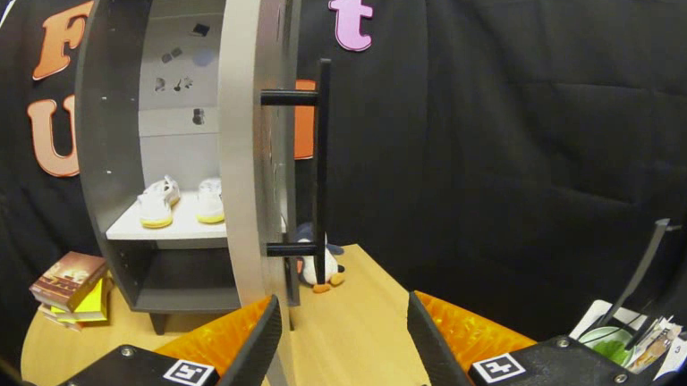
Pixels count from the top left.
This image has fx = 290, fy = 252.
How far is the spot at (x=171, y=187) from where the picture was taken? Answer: 512 mm
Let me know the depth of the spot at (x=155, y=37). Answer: 517 mm
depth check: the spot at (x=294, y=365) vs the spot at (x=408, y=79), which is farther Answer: The spot at (x=408, y=79)
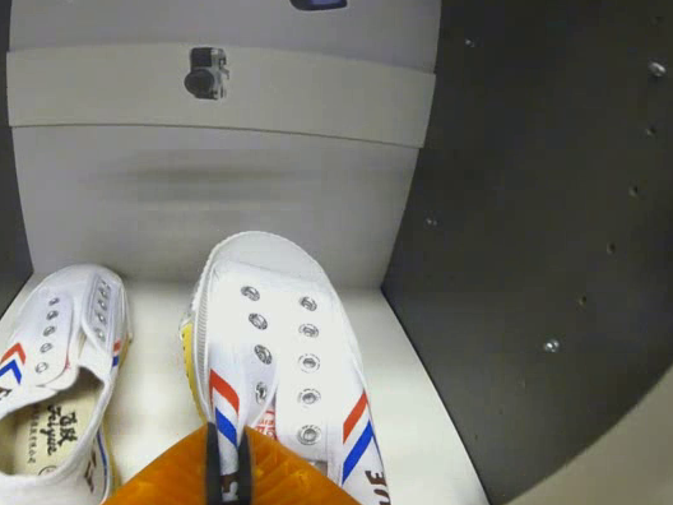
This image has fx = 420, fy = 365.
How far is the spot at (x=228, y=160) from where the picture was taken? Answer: 304 mm
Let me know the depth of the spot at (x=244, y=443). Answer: 121 mm
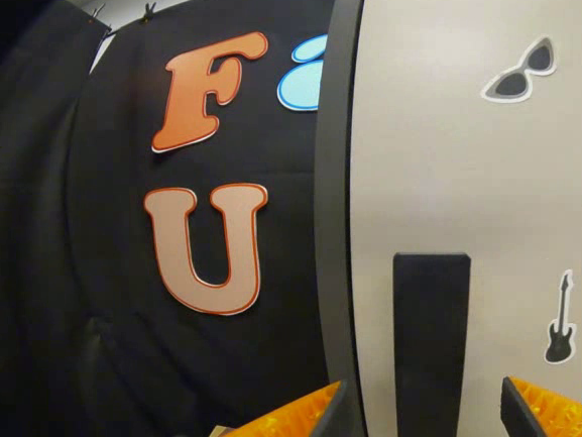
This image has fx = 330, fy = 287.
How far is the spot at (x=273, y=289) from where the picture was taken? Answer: 603 mm
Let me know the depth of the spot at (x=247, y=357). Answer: 628 mm
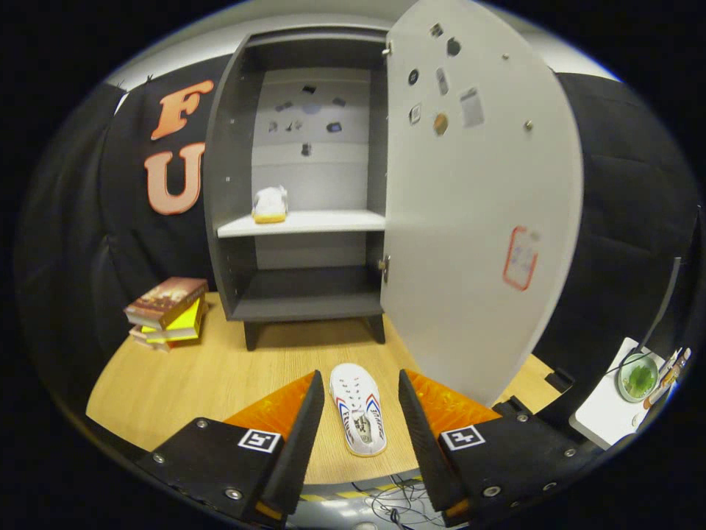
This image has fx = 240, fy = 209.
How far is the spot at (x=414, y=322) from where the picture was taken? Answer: 339 mm
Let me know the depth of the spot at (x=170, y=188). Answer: 572 mm
